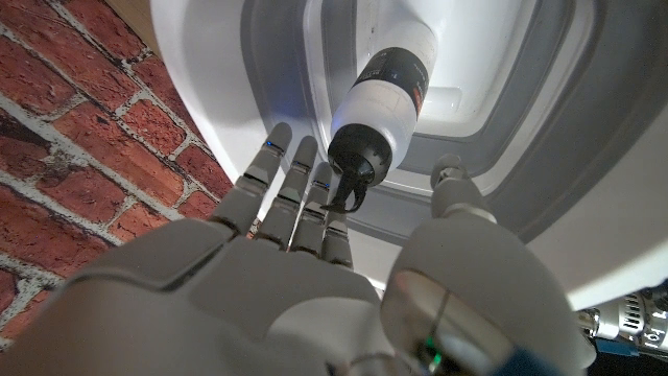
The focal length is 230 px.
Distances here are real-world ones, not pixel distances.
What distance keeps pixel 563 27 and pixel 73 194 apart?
56.2cm

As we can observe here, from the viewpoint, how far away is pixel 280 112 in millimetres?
186

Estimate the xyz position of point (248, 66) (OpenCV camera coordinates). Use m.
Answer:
(-0.057, -0.077, 0.148)

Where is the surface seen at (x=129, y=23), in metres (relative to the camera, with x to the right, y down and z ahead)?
(-0.343, -0.263, 0.382)

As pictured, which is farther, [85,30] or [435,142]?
[85,30]

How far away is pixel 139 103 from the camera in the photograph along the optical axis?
390 mm

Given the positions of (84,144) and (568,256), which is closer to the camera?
(568,256)

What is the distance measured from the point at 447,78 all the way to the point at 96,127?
1.644 ft

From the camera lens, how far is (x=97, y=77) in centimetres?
35.9

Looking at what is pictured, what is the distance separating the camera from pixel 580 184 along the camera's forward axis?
0.129 metres

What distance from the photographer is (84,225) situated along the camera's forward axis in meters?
0.334

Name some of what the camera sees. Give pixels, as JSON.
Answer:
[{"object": "white bottle", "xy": [386, 94]}]

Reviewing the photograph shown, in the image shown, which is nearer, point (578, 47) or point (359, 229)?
point (578, 47)

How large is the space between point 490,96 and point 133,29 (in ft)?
1.802

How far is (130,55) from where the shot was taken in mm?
389

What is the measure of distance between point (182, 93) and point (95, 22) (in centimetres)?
42.2

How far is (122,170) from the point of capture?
0.370m

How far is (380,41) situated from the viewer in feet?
0.756
